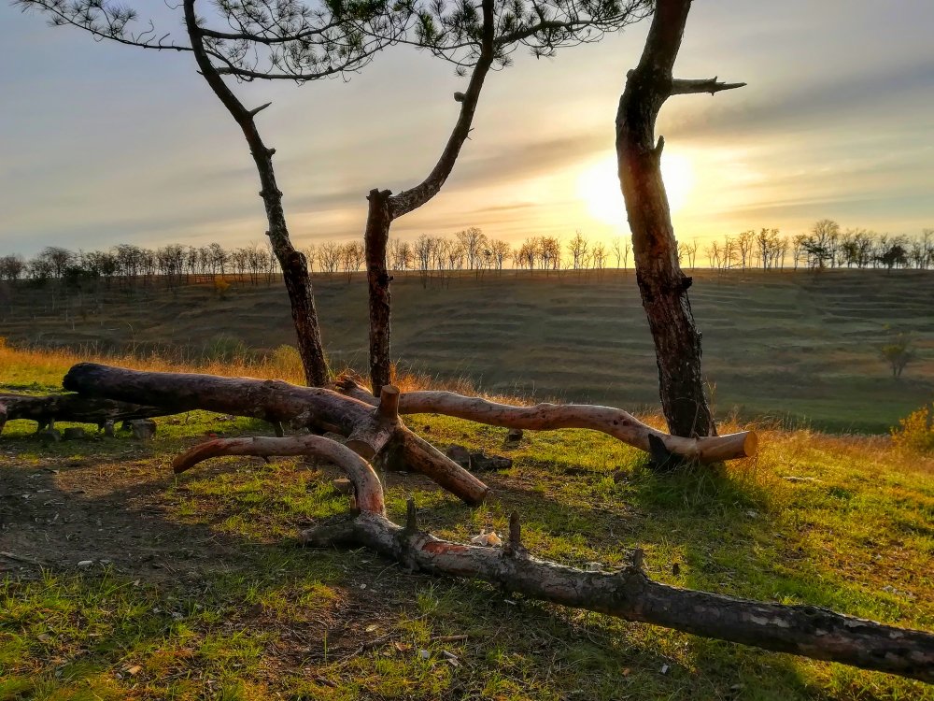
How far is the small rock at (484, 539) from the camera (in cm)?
397.0
